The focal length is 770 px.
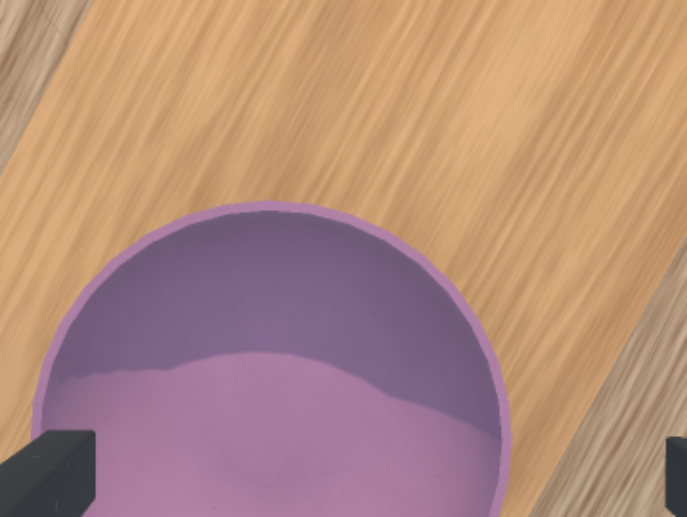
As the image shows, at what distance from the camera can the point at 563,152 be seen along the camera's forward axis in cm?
27.4

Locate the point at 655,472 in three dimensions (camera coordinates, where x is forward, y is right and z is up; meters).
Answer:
(0.288, 0.113, -0.077)

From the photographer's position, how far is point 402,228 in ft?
0.900

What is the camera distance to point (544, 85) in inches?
10.72

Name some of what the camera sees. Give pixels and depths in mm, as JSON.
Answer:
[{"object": "bowl", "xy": [278, 437], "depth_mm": 274}]

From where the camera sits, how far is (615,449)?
0.939 feet

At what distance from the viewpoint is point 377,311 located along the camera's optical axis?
266mm

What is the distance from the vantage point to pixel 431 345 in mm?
261

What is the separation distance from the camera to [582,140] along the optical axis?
274mm

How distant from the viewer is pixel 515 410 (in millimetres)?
281
